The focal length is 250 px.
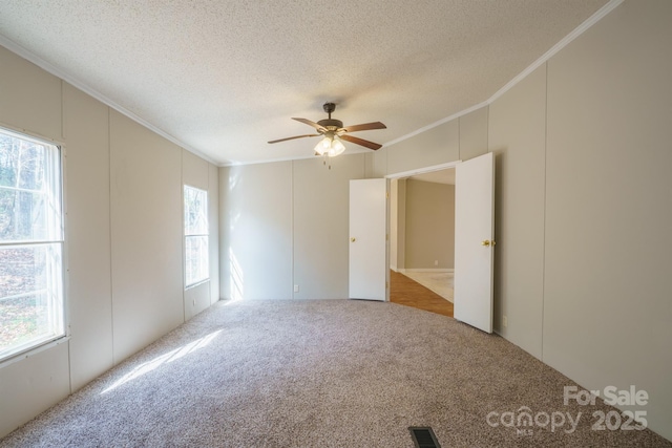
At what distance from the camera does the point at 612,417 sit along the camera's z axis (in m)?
1.70

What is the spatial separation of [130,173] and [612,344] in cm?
457

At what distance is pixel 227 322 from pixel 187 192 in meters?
2.17

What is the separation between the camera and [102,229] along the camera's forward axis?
7.79ft

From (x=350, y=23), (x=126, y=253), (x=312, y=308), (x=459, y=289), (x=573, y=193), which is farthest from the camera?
(x=312, y=308)

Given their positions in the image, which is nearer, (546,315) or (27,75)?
(27,75)

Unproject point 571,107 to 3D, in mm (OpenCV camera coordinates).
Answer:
(1927, -953, 2027)

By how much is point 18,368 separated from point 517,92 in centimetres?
474

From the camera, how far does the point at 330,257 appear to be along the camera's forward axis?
183 inches

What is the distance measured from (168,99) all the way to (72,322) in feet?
7.24

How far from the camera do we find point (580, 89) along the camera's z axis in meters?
1.96

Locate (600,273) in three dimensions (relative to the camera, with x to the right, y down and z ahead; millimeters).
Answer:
(1942, 363, 1824)

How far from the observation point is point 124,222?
8.70ft

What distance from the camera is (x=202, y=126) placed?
3.21m

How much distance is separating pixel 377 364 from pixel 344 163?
3.36 meters

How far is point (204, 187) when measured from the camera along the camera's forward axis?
171 inches

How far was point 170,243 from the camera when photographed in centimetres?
344

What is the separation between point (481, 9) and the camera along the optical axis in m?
1.61

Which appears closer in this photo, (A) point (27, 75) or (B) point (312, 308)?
(A) point (27, 75)

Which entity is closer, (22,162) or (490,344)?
(22,162)

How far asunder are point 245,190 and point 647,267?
5.03 meters

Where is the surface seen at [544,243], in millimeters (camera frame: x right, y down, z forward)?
(1927, 184, 2293)

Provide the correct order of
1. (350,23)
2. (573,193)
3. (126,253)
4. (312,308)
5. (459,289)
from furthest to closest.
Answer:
(312,308), (459,289), (126,253), (573,193), (350,23)
